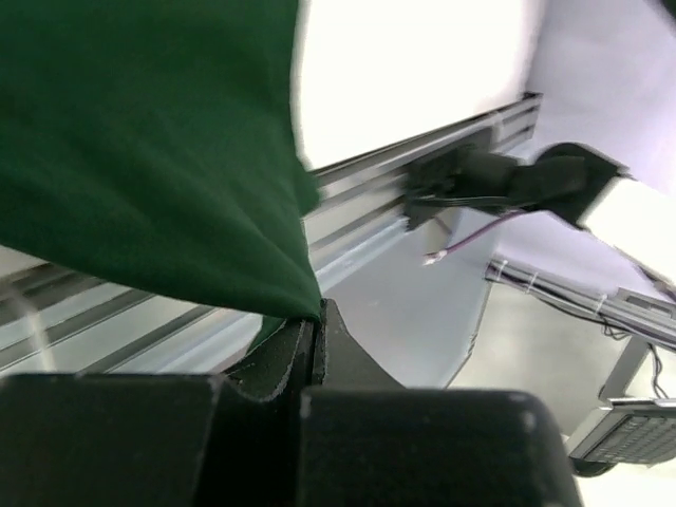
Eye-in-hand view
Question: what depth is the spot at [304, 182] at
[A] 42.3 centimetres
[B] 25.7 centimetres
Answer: B

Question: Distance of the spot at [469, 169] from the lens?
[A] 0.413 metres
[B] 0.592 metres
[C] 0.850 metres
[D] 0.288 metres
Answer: A

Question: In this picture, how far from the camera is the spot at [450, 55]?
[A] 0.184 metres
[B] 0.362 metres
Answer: B

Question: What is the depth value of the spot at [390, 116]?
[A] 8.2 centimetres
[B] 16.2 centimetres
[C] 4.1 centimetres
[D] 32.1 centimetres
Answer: D

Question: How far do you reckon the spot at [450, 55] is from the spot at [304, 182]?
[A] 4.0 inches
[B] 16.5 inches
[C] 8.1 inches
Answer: C

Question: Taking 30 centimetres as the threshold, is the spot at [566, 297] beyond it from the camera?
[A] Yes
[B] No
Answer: A

